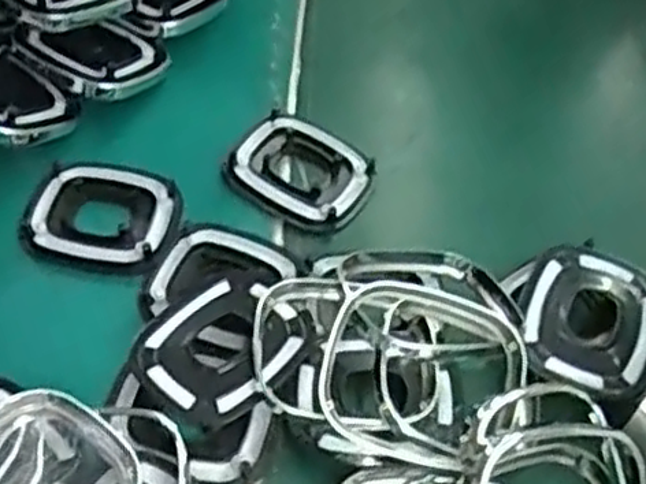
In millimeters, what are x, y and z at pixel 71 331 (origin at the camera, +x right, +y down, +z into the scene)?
(-182, 65, 656)

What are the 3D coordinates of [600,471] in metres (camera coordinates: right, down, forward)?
(0.170, 0.141, 0.560)

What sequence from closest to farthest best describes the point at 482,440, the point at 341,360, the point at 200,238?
the point at 482,440 → the point at 341,360 → the point at 200,238

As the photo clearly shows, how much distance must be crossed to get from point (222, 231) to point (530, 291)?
22.3cm

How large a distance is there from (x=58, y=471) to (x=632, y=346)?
0.379 meters

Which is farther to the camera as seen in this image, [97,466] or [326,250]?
[326,250]

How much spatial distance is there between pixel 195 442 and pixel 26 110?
0.294 metres

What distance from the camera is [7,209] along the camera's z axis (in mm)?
666

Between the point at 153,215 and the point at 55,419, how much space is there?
0.190 meters

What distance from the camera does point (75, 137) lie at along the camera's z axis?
0.707 m

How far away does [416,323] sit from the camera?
0.615 meters

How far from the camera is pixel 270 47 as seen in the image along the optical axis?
0.794 m

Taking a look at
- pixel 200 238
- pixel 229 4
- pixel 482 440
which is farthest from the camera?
pixel 229 4

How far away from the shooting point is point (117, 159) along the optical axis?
70.5 centimetres

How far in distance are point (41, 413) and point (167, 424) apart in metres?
0.077

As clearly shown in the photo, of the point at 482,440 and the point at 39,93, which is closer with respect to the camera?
the point at 482,440

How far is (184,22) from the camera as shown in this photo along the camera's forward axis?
76.9 cm

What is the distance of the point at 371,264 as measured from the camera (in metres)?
0.615

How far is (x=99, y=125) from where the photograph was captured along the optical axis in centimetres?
71.1

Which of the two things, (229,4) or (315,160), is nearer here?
(315,160)

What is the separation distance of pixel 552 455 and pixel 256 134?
329 mm

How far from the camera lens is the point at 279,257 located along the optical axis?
642mm

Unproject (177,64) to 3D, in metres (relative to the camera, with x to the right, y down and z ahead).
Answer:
(-0.122, -0.148, 0.757)
